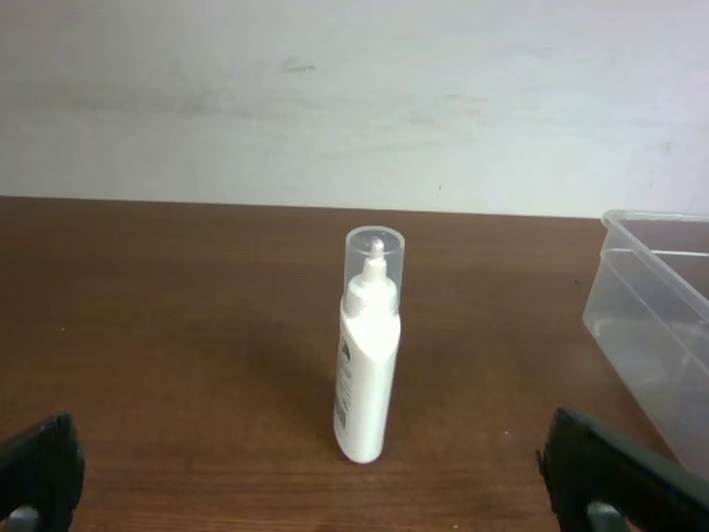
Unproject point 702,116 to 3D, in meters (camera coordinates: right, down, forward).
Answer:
(0.407, -0.176, 0.590)

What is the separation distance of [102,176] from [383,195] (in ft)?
1.179

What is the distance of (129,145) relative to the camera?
0.569 m

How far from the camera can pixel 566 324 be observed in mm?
435

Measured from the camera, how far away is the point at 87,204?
58.4cm

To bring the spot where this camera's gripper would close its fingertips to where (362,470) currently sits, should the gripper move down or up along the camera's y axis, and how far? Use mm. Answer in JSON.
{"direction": "down", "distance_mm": 88}

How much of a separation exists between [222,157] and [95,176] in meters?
0.168

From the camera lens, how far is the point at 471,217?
2.042ft

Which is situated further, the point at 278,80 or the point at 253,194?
the point at 253,194

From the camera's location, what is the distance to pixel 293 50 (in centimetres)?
52.8

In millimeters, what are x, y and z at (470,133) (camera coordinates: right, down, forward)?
(137, -158, 586)

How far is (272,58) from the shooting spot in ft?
1.740

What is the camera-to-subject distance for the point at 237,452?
28.8 cm

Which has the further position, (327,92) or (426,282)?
(327,92)

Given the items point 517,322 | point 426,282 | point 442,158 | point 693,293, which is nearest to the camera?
point 693,293

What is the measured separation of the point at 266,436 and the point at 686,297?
272 millimetres

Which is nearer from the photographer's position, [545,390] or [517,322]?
[545,390]

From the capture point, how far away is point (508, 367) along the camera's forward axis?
0.379m

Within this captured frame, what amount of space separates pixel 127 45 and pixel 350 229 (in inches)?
12.81

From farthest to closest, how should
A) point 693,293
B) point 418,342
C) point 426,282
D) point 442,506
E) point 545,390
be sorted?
point 426,282 → point 418,342 → point 545,390 → point 693,293 → point 442,506

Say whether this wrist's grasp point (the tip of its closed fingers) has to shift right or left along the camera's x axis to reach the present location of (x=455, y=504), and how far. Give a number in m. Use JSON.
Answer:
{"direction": "right", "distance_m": 0.065}

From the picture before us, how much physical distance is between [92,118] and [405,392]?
48.6 centimetres

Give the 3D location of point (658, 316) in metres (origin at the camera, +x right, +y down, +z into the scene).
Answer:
(0.202, 0.034, 0.334)

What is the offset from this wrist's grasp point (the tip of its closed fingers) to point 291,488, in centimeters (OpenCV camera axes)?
(-2.8, 9.3, 17.6)

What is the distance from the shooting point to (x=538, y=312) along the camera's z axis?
1.469ft

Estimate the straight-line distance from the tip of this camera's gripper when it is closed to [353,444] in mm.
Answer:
200

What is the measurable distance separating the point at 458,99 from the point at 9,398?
52.2 centimetres
